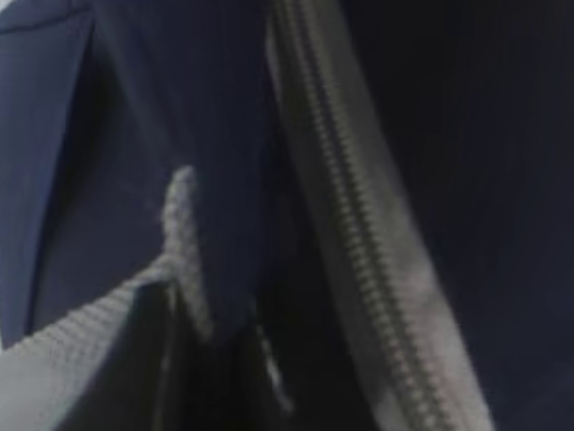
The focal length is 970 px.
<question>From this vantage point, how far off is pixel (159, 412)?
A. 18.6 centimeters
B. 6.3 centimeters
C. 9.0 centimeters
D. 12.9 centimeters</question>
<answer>C</answer>
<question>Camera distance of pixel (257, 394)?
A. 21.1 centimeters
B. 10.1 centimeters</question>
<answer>B</answer>
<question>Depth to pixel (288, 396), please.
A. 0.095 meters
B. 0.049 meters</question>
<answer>A</answer>
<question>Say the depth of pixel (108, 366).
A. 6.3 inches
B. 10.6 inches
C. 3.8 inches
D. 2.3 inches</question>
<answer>C</answer>
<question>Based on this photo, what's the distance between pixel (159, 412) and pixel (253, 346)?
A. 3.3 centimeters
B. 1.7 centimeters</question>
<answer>B</answer>
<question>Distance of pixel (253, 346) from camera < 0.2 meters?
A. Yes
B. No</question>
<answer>A</answer>
